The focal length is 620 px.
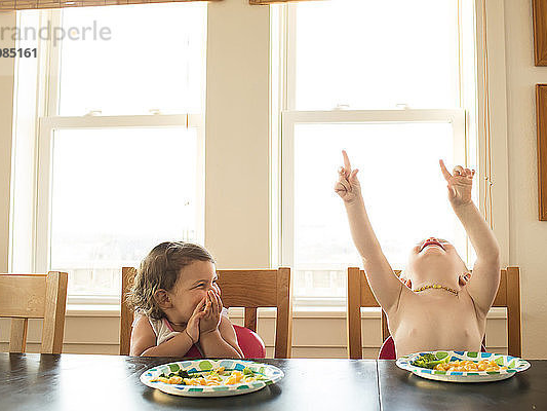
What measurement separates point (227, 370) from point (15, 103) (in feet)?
6.31

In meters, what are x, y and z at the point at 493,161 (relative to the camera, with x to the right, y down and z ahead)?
(0.85, -0.17, 2.39)

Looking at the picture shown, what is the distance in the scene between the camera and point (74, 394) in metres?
1.03

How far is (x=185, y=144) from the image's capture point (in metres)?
2.66

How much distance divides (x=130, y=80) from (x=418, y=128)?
50.8 inches

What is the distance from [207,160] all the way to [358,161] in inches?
24.9

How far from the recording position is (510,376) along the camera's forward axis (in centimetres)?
112

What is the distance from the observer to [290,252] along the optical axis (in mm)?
2561

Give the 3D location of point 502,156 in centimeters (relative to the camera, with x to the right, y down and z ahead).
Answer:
(88, -19, 239)

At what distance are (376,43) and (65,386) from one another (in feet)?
6.69

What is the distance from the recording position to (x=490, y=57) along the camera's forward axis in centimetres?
242

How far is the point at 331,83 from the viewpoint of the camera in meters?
2.65

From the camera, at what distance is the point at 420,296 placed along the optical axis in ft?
4.99

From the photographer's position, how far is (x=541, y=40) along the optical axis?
94.4 inches

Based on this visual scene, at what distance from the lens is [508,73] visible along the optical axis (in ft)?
7.94

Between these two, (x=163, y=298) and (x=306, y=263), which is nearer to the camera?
(x=163, y=298)

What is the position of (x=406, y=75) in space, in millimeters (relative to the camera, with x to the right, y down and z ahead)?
(569, -553, 2630)

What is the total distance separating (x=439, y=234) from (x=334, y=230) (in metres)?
0.44

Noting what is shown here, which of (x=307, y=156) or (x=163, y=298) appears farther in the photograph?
(x=307, y=156)

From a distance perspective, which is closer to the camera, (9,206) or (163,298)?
(163,298)

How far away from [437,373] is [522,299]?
1.43 m
